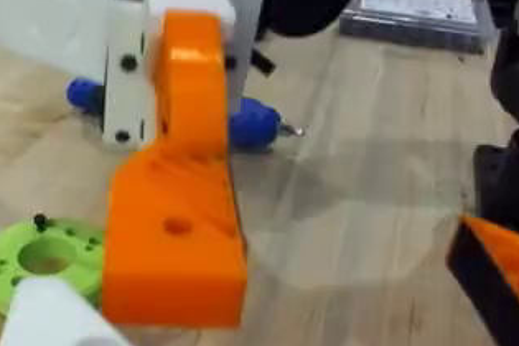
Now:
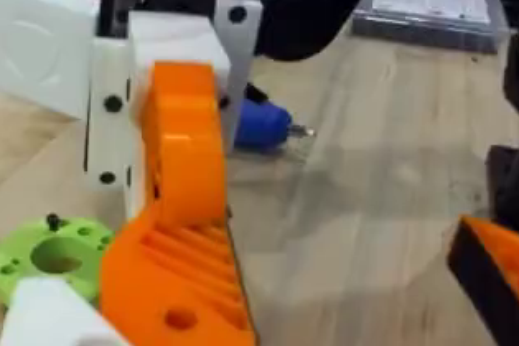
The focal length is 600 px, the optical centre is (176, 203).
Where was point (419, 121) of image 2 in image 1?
[406, 120]
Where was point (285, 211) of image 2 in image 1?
[274, 210]
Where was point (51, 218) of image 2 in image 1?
[38, 218]
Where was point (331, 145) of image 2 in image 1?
[320, 144]
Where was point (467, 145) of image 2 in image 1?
[454, 144]
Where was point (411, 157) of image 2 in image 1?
[398, 156]
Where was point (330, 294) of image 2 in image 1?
[318, 292]
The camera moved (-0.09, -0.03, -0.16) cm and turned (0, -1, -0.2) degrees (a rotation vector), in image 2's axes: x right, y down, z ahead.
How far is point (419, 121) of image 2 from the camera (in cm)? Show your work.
Match in image 1: (406, 120)
Lens distortion: small
Without the rotation = (406, 120) rotated by (0, 1, 0.2) degrees = (418, 120)
Parallax in x = 418 - 419 = -1 px, too small to triangulate
Depth by eye ~ 61.6 cm
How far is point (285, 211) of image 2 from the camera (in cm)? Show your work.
Match in image 1: (274, 210)
Lens distortion: small
Without the rotation = (274, 210) rotated by (0, 1, 0.2) degrees = (285, 210)
Parallax in y = 210 - 211 = -1 px, too small to triangulate
Depth by eye ~ 48.0 cm
